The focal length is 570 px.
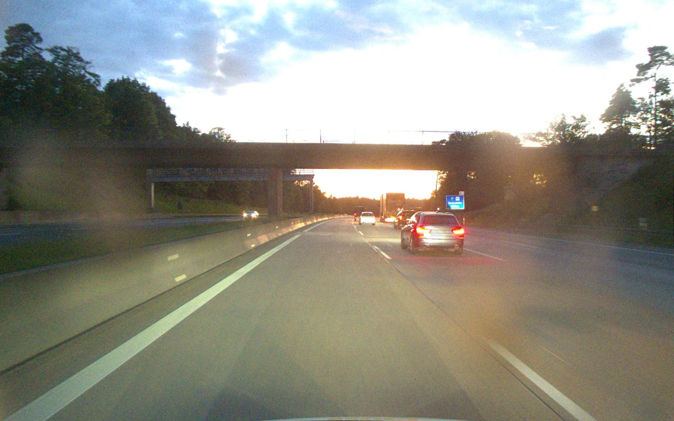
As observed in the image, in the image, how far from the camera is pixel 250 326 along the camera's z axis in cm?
720

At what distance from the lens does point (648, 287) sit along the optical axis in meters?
11.4

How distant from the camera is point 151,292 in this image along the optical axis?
9.53m

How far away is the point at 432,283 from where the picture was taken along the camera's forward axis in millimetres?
11573

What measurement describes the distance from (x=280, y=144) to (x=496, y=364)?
39061mm

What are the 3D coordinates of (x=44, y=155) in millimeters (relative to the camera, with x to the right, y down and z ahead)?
(-23688, -3876, 45045)

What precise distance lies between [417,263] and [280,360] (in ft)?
34.1

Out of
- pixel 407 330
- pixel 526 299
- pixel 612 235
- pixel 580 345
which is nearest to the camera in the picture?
pixel 580 345

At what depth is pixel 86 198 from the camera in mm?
70971

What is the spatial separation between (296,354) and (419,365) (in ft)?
4.24

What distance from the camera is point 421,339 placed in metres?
6.63

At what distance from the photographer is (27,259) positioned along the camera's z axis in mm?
7170

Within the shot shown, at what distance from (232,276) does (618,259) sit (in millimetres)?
12645

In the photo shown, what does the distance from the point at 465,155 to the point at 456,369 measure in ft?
135

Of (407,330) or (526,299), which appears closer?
(407,330)

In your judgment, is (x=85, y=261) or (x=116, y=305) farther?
(x=116, y=305)

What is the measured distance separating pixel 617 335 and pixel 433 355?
8.89ft

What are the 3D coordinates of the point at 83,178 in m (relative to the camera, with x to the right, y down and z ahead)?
(-34.74, -3.67, 76.12)

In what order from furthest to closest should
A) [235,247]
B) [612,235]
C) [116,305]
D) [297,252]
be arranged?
[612,235] > [297,252] > [235,247] > [116,305]

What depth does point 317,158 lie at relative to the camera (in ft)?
148

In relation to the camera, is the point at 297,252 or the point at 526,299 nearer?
the point at 526,299

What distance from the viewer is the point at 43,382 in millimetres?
4831

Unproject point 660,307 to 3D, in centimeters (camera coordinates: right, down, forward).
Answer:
(508, 153, 905)
